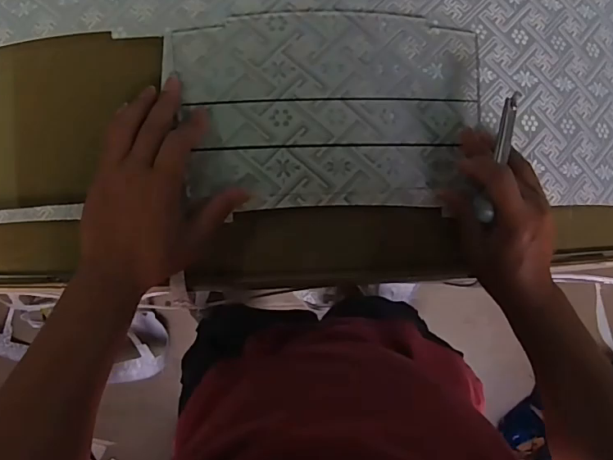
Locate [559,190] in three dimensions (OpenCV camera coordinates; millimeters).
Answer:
(243, -37, 437)

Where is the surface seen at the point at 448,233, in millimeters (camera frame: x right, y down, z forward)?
(123, 3, 426)

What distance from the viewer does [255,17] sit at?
0.402 m

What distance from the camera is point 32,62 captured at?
389mm

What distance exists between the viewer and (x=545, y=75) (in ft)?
1.414

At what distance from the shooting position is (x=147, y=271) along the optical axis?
36.4 cm

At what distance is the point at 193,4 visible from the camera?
39.6 cm

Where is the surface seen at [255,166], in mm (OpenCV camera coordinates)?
(-42, -52, 408)

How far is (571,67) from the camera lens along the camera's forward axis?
0.433 metres

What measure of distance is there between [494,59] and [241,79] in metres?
0.232

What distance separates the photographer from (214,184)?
402mm

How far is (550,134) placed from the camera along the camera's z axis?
43.4 centimetres

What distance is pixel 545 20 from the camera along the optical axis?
0.428 m
